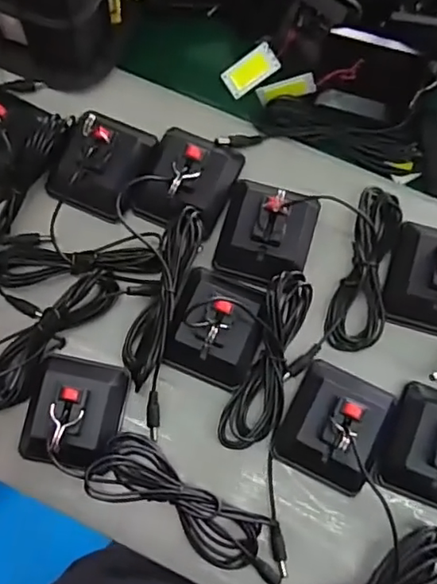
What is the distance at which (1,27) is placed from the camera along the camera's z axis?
0.453 m

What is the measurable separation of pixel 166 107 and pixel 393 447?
318mm

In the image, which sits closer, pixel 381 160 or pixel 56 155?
pixel 56 155

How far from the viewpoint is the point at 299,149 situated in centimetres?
47.9

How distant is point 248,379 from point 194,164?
0.163 meters

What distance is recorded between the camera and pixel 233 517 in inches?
14.95

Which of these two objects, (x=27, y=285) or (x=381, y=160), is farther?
(x=381, y=160)

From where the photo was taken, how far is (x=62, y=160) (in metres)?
0.436

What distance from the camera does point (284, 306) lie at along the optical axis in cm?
41.9

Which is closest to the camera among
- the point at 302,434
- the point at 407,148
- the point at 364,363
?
the point at 302,434

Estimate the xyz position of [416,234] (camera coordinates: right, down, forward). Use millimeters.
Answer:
(142, -40, 437)

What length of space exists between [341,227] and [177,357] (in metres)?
0.167

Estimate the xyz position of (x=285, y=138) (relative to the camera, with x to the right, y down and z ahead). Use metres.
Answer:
(0.052, -0.122, 0.480)

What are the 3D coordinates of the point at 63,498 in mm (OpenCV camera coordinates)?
(-115, 154, 400)

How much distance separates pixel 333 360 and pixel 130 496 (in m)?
0.176

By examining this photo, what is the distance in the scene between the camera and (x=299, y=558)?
39.1 centimetres

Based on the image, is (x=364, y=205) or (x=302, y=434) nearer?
(x=302, y=434)

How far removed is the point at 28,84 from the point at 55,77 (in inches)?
1.05

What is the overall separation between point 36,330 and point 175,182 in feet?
0.485

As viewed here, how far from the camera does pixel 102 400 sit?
38.6 centimetres

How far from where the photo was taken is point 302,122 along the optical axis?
0.477m

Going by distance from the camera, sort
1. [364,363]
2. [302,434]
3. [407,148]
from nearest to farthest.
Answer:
[302,434]
[364,363]
[407,148]

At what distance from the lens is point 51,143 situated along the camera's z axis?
437mm
